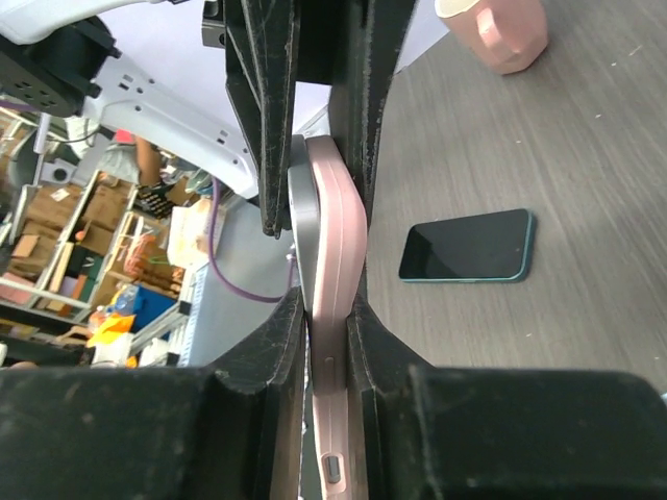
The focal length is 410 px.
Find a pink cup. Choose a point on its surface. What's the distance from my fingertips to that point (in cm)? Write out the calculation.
Where the fingertips would meet: pixel (327, 298), depth: about 14.9 cm
Pink cup: pixel (503, 31), depth: about 39.1 cm
Ahead = object depth - fingertip depth = 39.1 - 14.9 = 24.2 cm
Right of the fingertips: about 16.6 cm
Down from the fingertips: about -22.9 cm
Total distance = sqrt(ahead^2 + right^2 + down^2) = sqrt(24.2^2 + 16.6^2 + (-22.9)^2) = 37.2 cm
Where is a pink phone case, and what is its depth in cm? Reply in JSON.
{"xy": [341, 255], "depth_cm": 10.7}
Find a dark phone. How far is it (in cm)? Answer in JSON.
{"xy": [487, 247], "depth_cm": 38.7}
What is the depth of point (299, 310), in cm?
11.7
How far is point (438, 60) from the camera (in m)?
0.585
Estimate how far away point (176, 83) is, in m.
0.699
